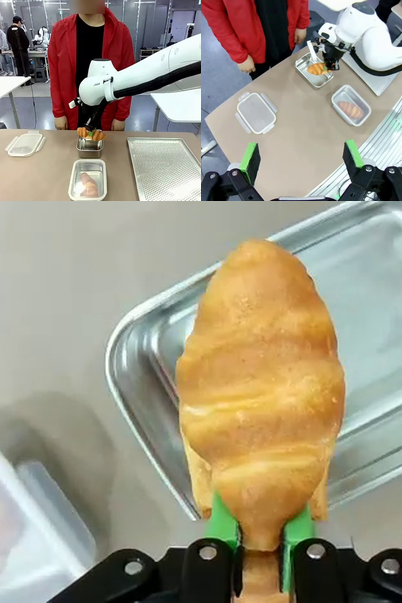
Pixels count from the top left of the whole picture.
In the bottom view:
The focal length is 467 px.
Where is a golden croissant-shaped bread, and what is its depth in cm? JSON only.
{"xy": [261, 388], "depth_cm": 11.7}
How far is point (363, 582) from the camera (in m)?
0.094
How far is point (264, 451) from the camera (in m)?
0.116
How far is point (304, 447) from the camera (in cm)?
11.6
